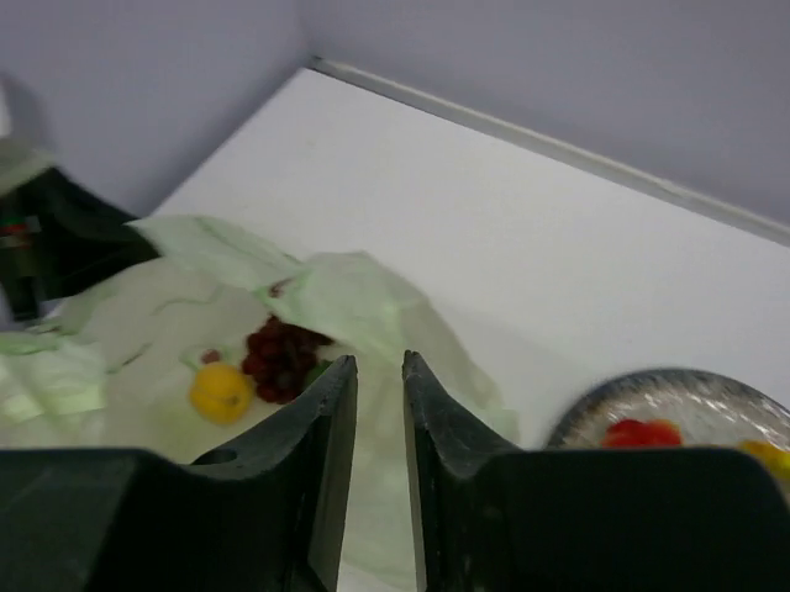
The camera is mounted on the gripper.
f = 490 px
[request] Which direction, right or left, in the camera's frame, would you tell someone to slide the yellow fruit near (220, 394) so it sits level with the gripper side to side?
(A) right
(B) left
[reply] (A) right
[request] Between saying the yellow fruit near (220, 394) is on the photo's right and saying it is on the photo's left, which is the mistake, the first or the second?
(A) the first
(B) the second
[reply] (A) the first
